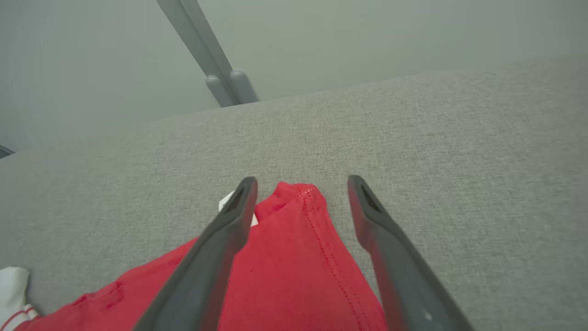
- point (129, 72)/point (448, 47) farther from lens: point (129, 72)
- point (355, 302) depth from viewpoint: 13.3 centimeters
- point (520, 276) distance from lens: 12.8 centimeters
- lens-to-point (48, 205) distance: 25.5 centimeters
